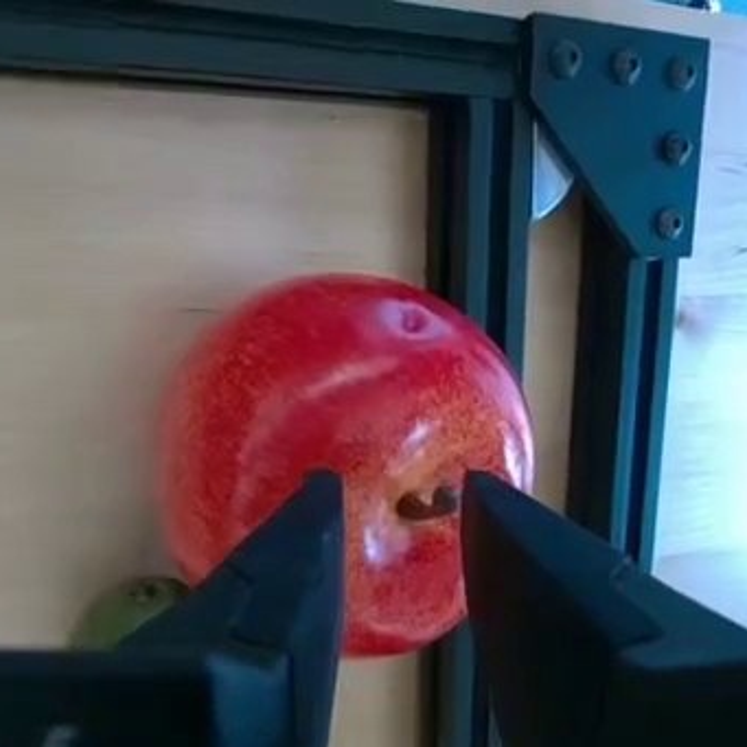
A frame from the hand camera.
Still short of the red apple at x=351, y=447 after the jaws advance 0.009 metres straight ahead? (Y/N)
Y

